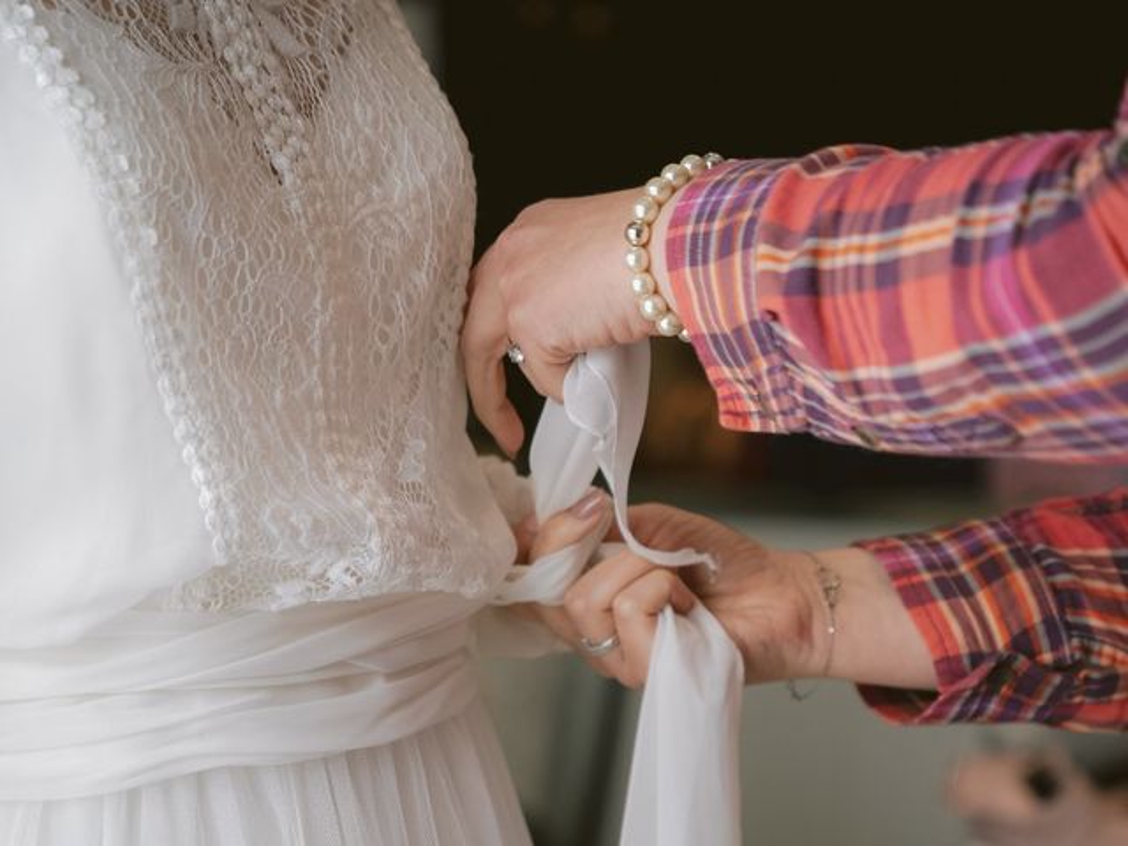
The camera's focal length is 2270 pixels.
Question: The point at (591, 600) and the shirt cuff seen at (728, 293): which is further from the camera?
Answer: point at (591, 600)

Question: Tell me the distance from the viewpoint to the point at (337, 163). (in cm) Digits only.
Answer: 92.9

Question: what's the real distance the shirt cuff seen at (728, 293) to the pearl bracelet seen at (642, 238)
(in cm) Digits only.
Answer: 5.5

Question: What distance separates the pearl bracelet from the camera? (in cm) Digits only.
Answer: 90.4

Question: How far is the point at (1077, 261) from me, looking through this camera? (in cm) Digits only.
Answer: 79.0

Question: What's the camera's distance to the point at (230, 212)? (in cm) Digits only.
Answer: 87.4

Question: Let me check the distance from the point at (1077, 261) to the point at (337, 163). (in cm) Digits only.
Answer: 30.9

